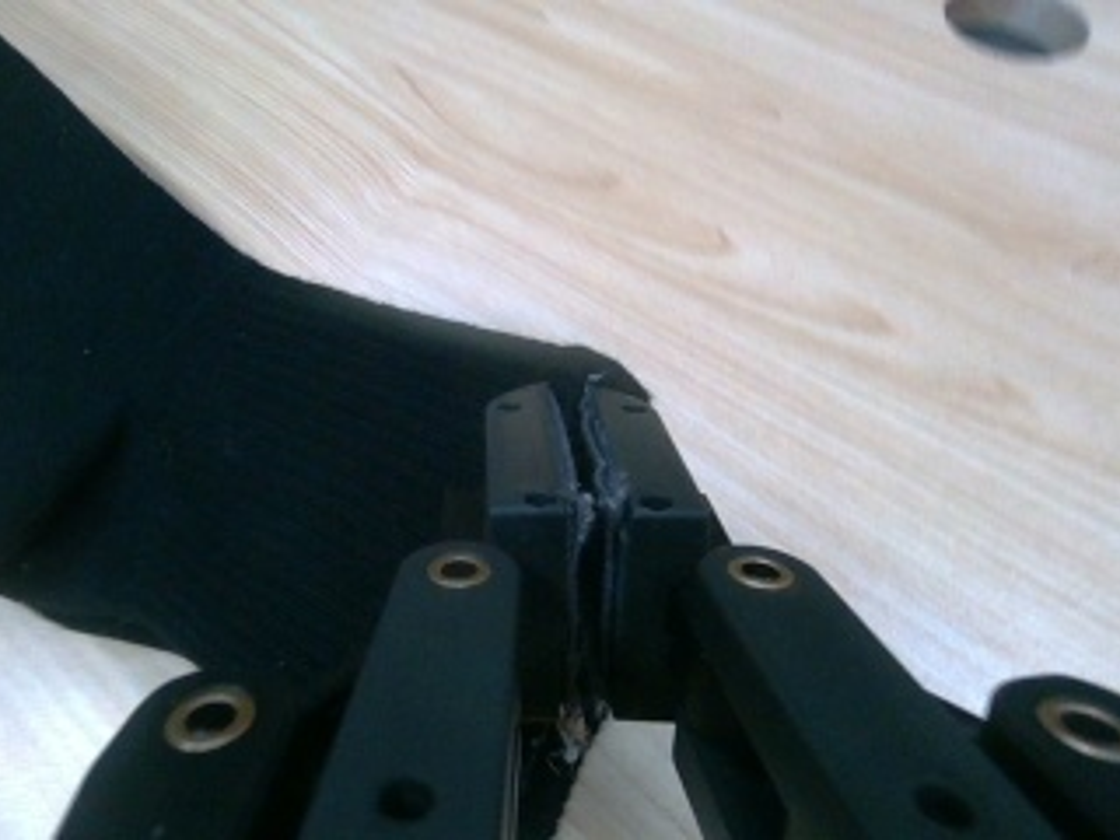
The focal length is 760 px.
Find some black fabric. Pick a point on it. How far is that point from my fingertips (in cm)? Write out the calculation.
Where the fingertips would meet: pixel (548, 478), depth: about 11.2 cm
Black fabric: pixel (194, 428), depth: about 19.0 cm
Ahead = object depth - fingertip depth = 19.0 - 11.2 = 7.8 cm
Right of the fingertips: about -8.2 cm
Down from the fingertips: about -0.7 cm
Distance = sqrt(ahead^2 + right^2 + down^2) = sqrt(7.8^2 + (-8.2)^2 + (-0.7)^2) = 11.3 cm
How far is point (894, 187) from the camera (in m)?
0.233
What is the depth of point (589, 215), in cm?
23.1
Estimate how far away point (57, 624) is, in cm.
17.2
